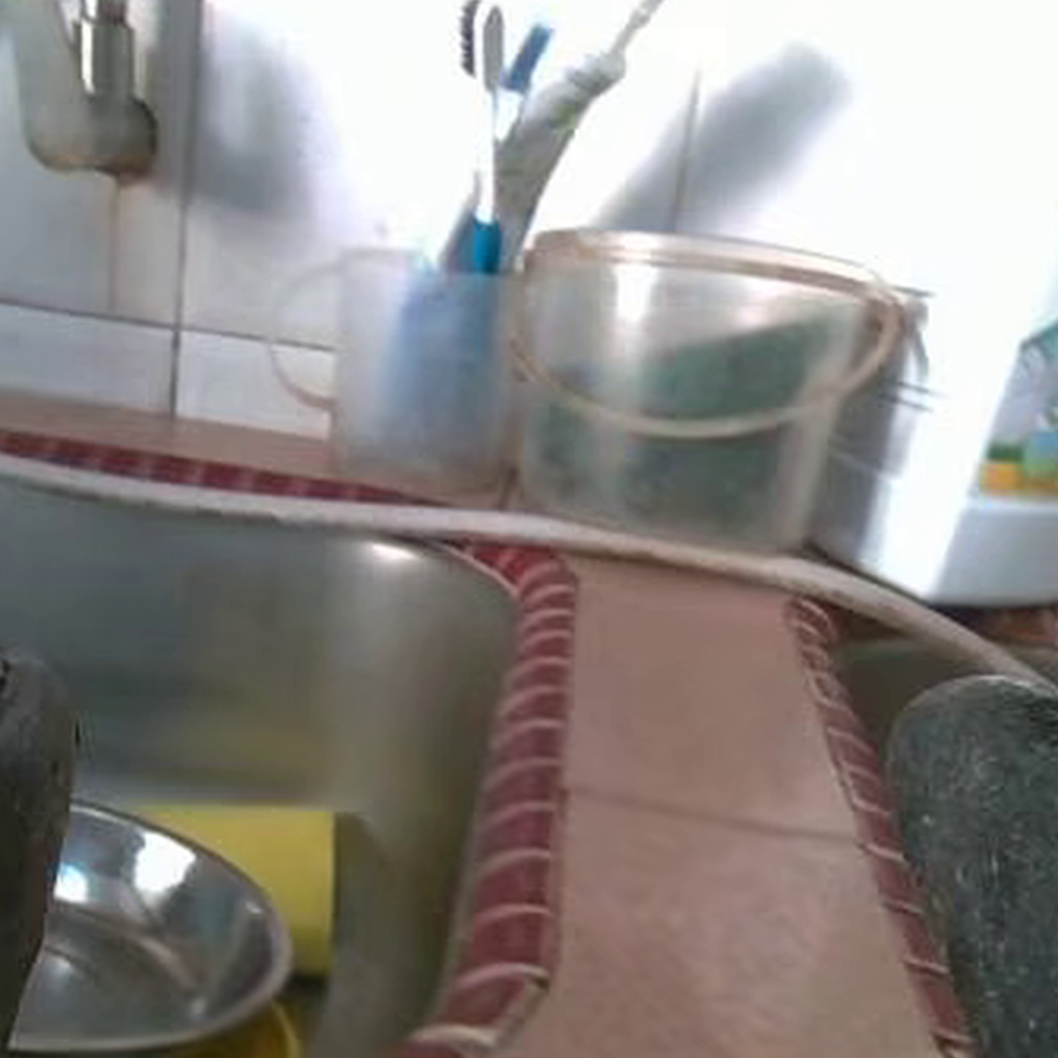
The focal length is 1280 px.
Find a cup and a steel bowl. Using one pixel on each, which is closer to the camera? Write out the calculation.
Cup: at (418, 408), depth ≈ 45.9 cm
Steel bowl: at (165, 945), depth ≈ 36.2 cm
Comparison: 36.2 < 45.9
Closer to the camera: steel bowl
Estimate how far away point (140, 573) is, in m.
0.469
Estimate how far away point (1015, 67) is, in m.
0.370
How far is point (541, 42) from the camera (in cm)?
39.7
